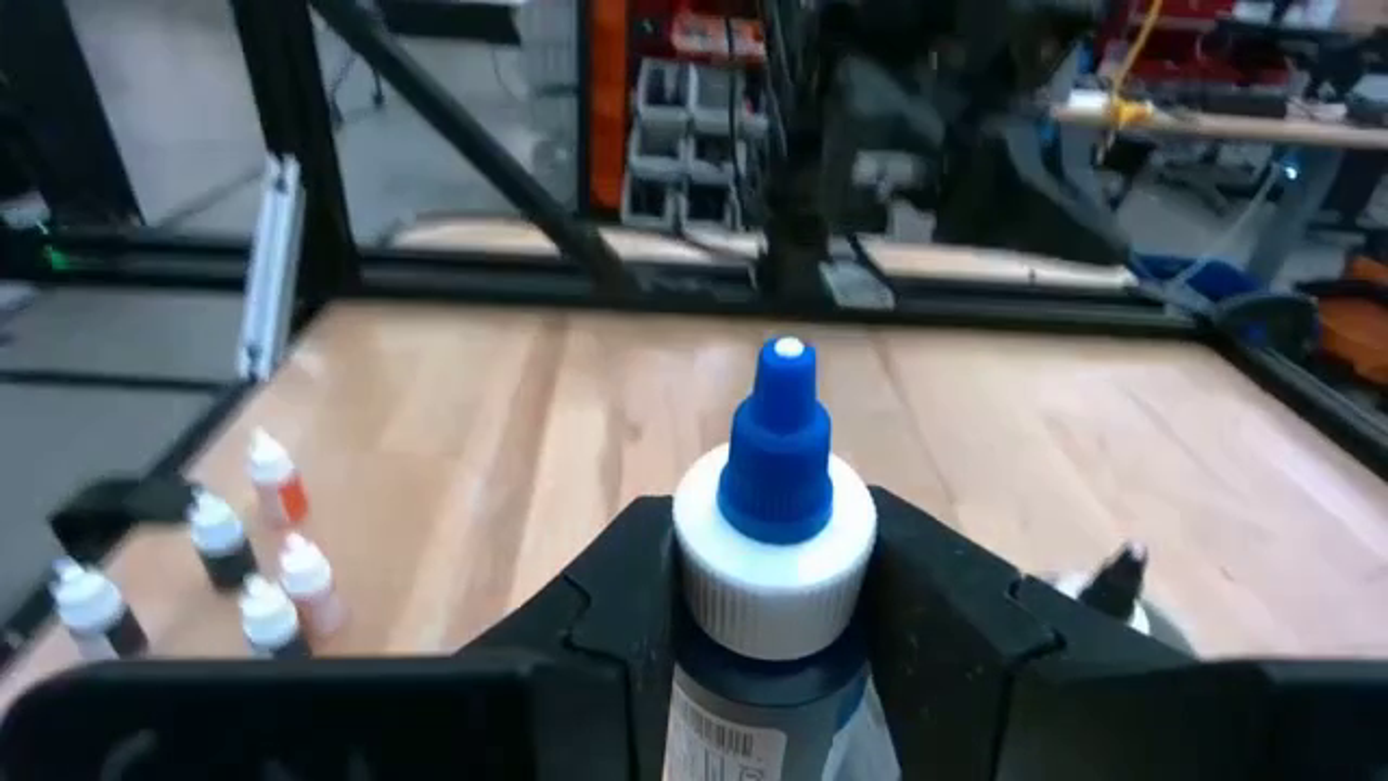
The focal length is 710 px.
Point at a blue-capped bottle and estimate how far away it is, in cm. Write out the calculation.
Location: (773, 500)
Edge pixels: (682, 557), (867, 562)
Span in pixels = √((867 − 682)² + (562 − 557)²) = 185 px
Actual span ≈ 2.3 cm
Depth = focal length × actual span / span in pixels = 710 × 2.3 / 185 = 8.8 cm
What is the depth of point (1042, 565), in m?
0.365
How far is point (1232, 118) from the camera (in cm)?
211.5
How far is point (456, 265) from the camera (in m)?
0.567
